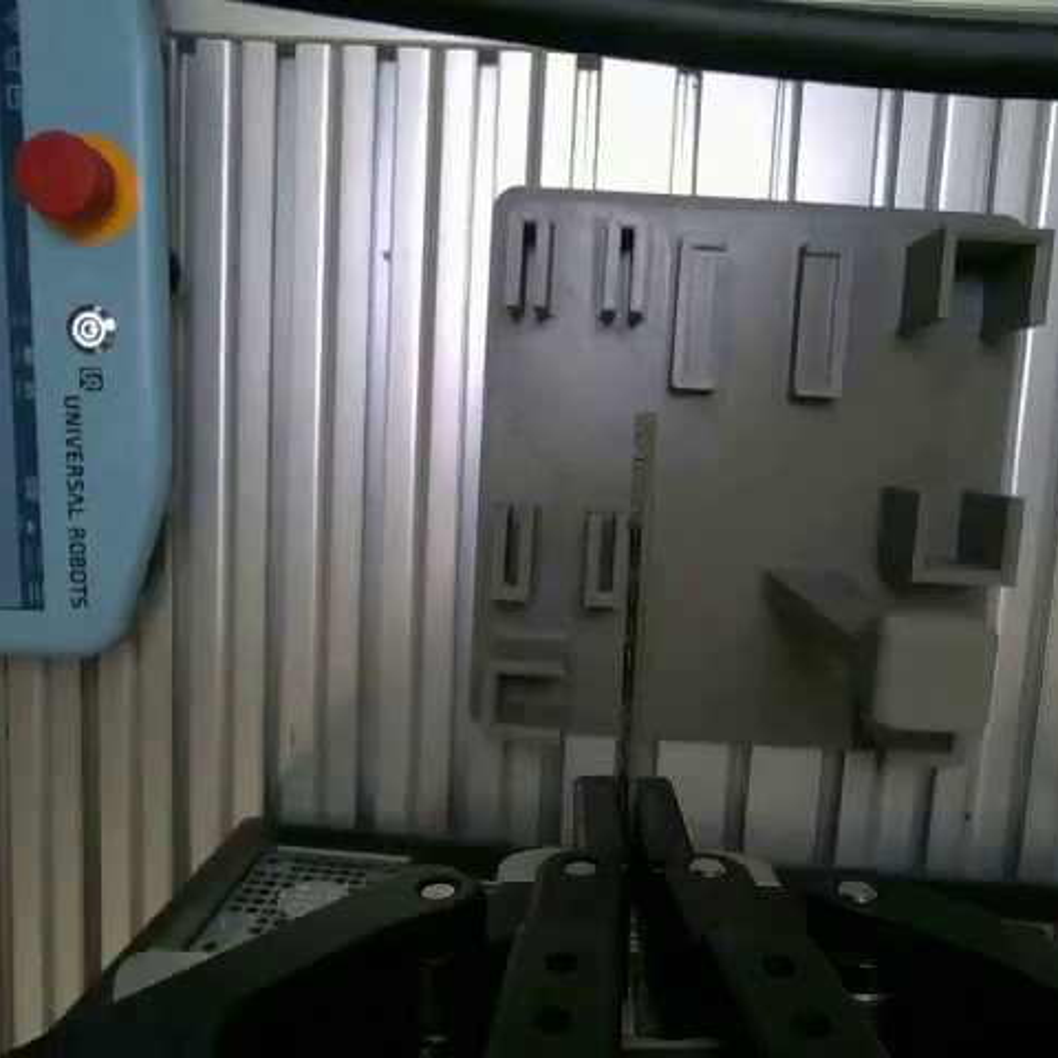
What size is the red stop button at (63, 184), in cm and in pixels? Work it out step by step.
True size ≈ 3.0 cm
Opposite edges: (63, 131), (63, 221)
Size in the image = 221 − 131 = 90 px
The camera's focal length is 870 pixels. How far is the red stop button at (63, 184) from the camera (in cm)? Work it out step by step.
Depth = focal length × true size / size in the image = 870 × 3.0 / 90 = 29.0 cm
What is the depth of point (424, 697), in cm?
36.5
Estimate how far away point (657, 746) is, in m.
0.37
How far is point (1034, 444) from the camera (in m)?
0.35
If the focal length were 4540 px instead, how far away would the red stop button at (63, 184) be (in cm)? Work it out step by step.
Depth = focal length × true size / size in the image = 4540 × 3.0 / 90 = 151.3 cm
